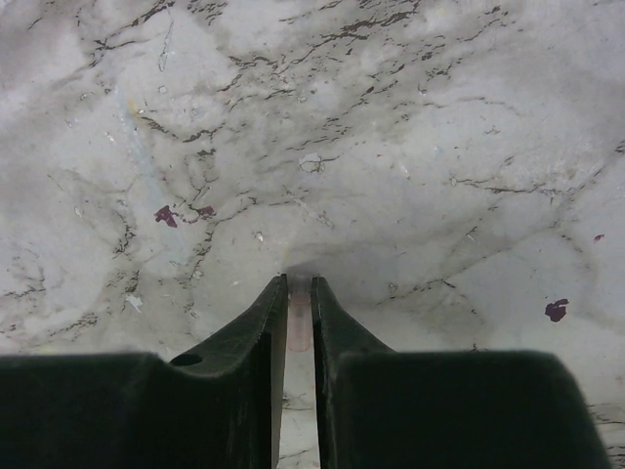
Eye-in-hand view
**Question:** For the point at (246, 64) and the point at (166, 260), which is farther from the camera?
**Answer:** The point at (166, 260)

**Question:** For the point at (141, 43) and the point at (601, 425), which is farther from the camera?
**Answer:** The point at (601, 425)

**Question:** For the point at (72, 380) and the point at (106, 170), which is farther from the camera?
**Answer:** The point at (106, 170)

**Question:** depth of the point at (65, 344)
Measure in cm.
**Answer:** Roughly 18.4 cm

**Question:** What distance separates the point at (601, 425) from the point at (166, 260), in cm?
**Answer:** Roughly 19.2 cm

